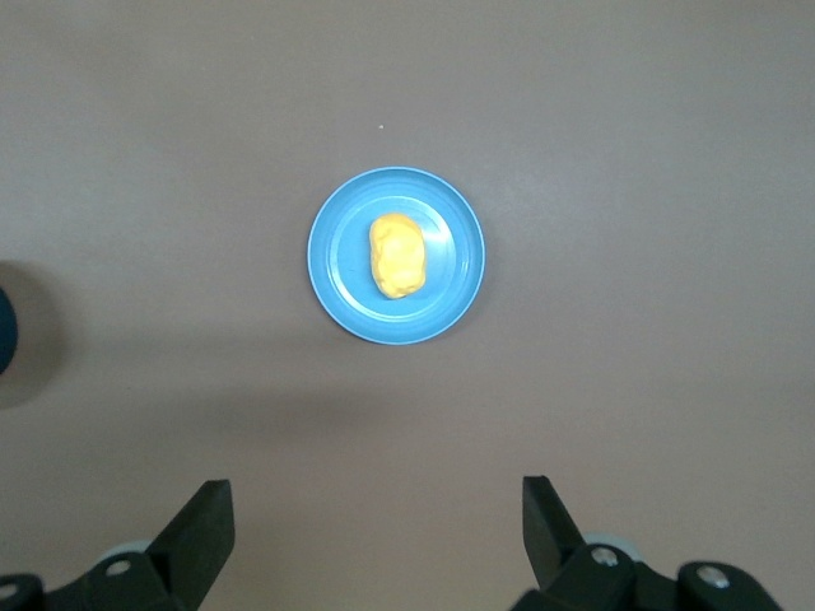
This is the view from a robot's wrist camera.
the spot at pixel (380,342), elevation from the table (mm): 20
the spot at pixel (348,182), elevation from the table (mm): 22
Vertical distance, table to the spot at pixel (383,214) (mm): 17
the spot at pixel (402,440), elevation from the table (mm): 0
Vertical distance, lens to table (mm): 573
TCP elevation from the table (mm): 416
